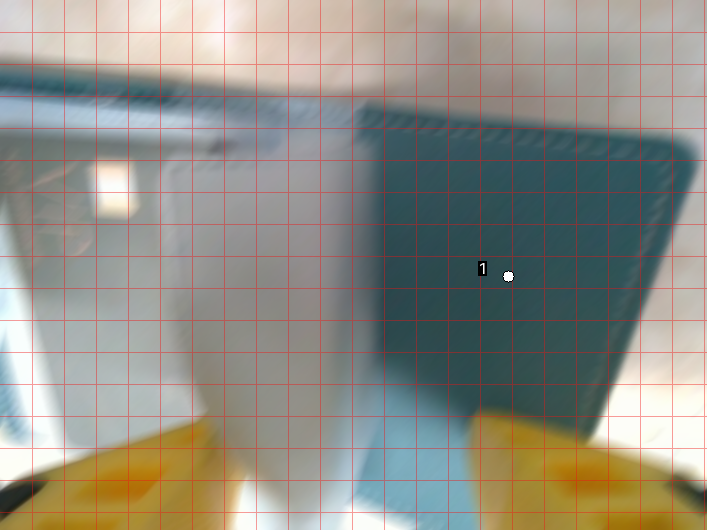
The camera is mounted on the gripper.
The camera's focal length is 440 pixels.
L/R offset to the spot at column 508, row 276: Right: 1.2 inches.
